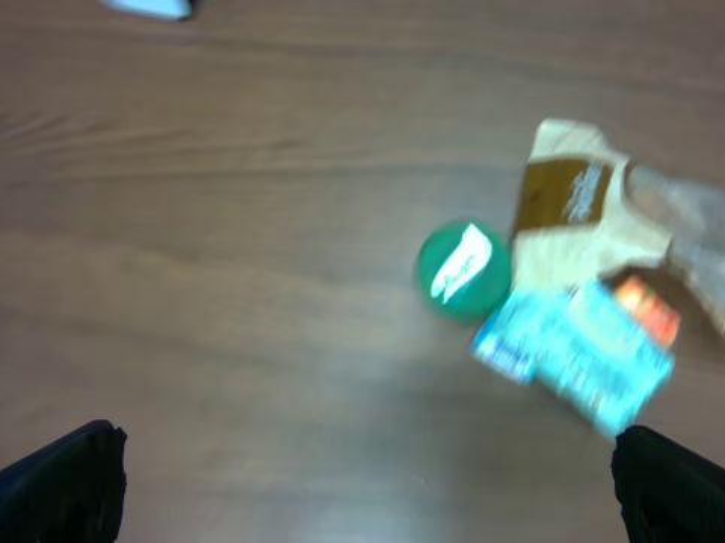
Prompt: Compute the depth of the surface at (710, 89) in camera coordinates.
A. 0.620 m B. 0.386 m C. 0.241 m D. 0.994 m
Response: B

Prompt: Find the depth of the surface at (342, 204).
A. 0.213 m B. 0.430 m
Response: B

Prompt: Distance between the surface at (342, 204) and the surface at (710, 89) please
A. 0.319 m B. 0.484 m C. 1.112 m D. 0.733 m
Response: A

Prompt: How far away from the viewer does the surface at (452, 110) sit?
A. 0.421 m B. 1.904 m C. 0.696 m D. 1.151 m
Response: A

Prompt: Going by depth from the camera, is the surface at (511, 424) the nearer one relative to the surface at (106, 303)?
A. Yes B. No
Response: A

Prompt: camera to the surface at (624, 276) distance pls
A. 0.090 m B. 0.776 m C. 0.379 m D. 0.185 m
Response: C

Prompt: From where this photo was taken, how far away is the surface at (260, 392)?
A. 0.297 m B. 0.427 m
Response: B

